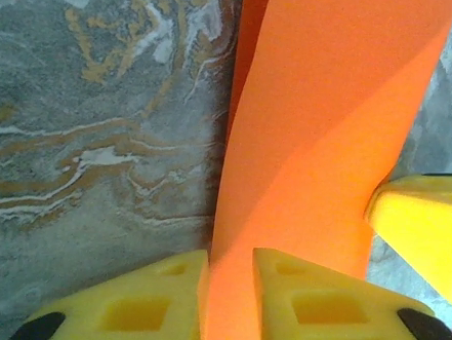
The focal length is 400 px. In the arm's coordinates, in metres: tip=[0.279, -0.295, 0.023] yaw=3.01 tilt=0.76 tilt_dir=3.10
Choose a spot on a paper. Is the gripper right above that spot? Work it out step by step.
Paper: at (351, 46)
Where the gripper would land: (205, 252)
Offset right in the picture ~ 0.053 m
Offset up in the picture ~ 0.043 m
Picture right, in the arm's axes = (cos(yaw), sin(yaw)) = (cos(3.01), sin(3.01)) = (-0.991, 0.131)
Picture up, in the arm's axes = (-sin(yaw), cos(yaw)) = (-0.131, -0.991)
Move = offset right * picture right + offset up * picture up = 0.053 * (-0.991, 0.131) + 0.043 * (-0.131, -0.991) = (-0.058, -0.036) m
Target = tip + move = (0.279, -0.295) + (-0.058, -0.036) = (0.221, -0.331) m
Length of the move = sqrt((-0.058)**2 + (-0.036)**2) = 0.068 m
Lined up (within 0.02 m)? 0.068 >= 0.02, so no
